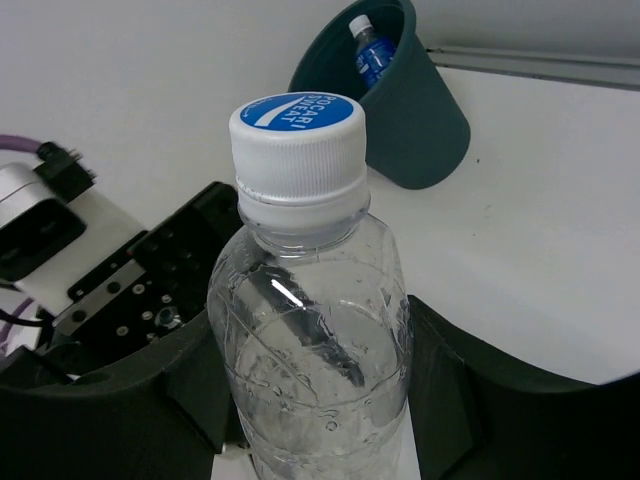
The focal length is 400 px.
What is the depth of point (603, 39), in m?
0.569
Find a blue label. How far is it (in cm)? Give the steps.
Pixel: (374, 57)
Edges: (361, 73), (391, 43)
Size in pixels = sqrt((391 - 361)^2 + (73 - 43)^2) = 42 px
True size ≈ 6.0 cm
Distance = focal length * true size / size in pixels = 400 * 6.0 / 42 = 57.1 cm
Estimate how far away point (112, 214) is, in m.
0.199
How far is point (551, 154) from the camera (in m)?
0.554
